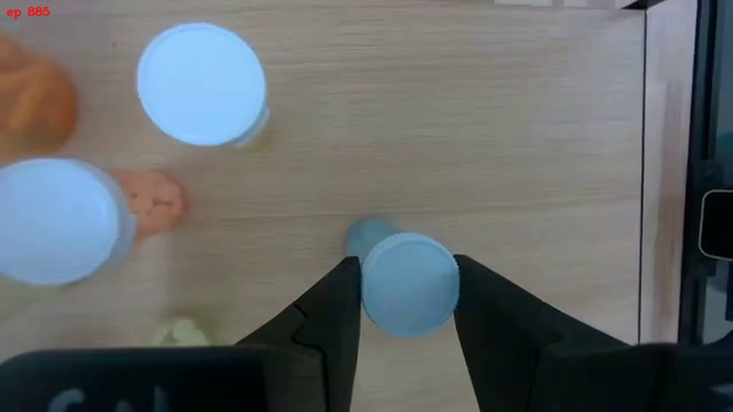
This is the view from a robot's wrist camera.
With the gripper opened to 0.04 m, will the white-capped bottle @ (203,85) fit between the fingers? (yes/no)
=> yes
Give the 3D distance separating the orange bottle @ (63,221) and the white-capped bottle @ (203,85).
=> 0.039 m
